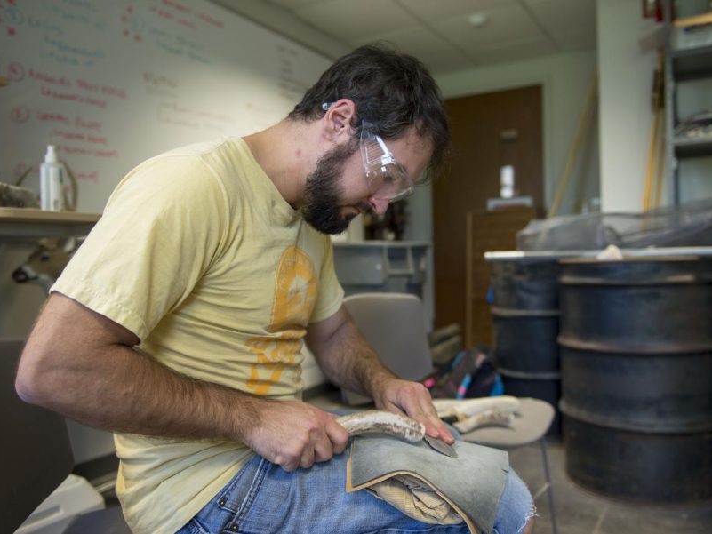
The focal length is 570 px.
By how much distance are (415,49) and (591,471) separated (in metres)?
3.73

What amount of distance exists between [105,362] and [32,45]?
2369 mm

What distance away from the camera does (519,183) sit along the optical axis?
5226 millimetres

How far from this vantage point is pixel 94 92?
2788mm

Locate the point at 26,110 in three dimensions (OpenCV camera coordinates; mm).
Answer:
(-1439, -683, 2504)

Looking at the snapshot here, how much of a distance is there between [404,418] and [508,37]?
4392 mm

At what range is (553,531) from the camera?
6.18 ft

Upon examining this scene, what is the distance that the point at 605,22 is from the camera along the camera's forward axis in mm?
3702

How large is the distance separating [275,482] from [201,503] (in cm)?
11

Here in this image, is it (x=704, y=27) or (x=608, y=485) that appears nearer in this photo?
(x=608, y=485)

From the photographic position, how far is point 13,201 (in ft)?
6.38

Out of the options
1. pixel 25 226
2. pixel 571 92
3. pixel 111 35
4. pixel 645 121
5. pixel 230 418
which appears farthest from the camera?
pixel 571 92

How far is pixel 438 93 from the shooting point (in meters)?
1.09

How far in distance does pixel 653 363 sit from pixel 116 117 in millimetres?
2737

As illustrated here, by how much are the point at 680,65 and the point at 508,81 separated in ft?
6.86

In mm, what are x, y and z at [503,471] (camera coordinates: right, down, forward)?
(258, 358, 986)

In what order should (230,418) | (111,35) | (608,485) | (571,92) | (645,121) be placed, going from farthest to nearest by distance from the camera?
(571,92) → (645,121) → (111,35) → (608,485) → (230,418)

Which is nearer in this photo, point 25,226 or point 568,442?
point 25,226

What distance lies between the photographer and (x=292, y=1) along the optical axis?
3.89 metres

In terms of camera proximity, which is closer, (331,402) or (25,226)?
(25,226)

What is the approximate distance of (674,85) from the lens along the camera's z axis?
3354 mm

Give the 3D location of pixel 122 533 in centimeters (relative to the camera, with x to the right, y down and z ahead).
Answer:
(-42, 48, 104)

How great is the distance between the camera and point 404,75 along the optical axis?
1.04 meters
